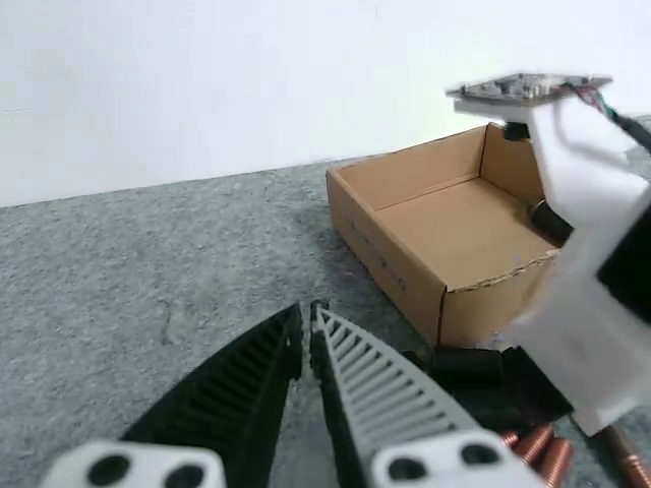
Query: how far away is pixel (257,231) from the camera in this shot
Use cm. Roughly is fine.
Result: 38cm
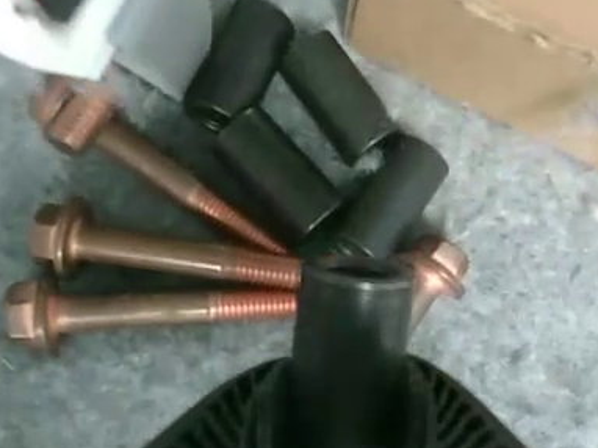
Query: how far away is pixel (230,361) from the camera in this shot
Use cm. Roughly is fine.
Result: 18cm
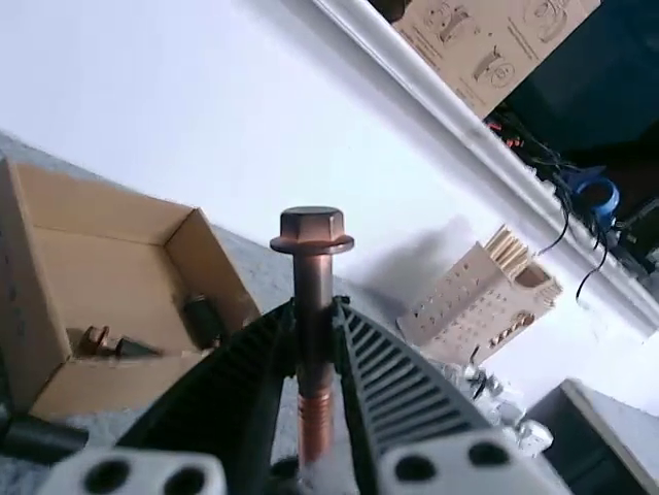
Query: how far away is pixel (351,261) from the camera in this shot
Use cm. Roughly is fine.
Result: 63cm
